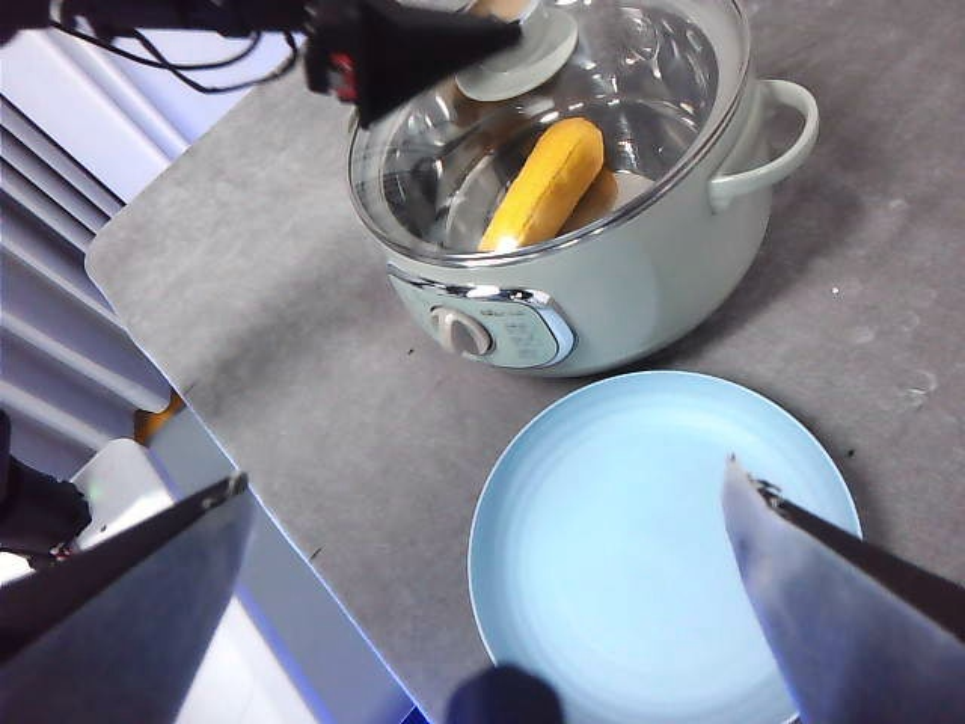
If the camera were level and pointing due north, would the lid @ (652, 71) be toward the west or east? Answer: east
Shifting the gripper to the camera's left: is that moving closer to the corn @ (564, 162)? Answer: no
